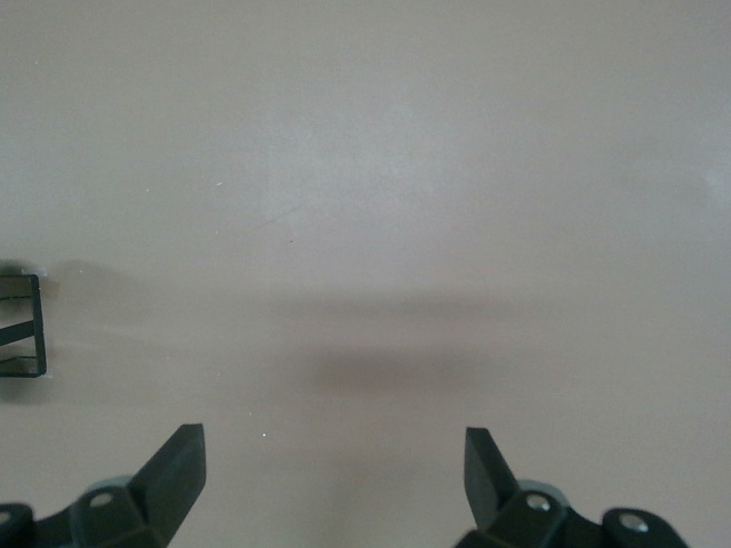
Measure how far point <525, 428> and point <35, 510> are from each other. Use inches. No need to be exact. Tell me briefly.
The distance is about 26 inches.
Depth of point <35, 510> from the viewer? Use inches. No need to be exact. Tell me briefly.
The depth is 23 inches.
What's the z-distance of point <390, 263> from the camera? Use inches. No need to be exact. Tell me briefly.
The camera is 22 inches from point <390, 263>.
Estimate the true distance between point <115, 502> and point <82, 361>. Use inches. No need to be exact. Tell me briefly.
Just about 22 inches.
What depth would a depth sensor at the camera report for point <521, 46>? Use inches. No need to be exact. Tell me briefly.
I'd say 20 inches.
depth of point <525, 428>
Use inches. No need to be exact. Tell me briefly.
23 inches from the camera.
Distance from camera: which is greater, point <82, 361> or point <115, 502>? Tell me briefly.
The more distant is point <82, 361>.
